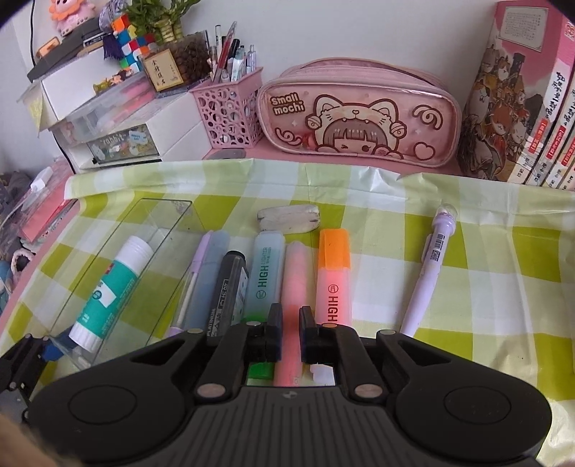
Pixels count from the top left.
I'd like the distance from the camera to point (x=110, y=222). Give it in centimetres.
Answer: 29.2 cm
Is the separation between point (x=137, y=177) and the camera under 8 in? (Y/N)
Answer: N
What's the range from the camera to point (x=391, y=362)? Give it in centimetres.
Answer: 7.3 cm
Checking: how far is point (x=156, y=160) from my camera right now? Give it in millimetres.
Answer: 278 mm
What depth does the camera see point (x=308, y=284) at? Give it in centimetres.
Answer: 19.0 cm
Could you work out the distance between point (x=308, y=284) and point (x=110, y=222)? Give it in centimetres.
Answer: 27.3 cm
